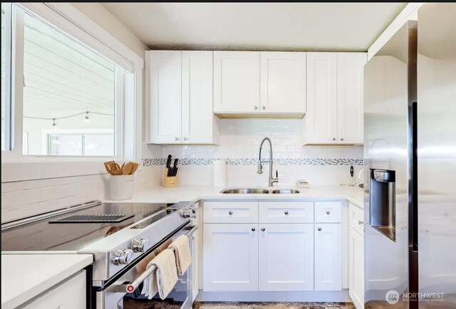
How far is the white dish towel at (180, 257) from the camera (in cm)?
151.7
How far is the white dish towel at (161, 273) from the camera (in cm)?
123.9
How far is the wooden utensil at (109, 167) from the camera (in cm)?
193.0
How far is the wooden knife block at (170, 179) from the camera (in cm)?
272.3
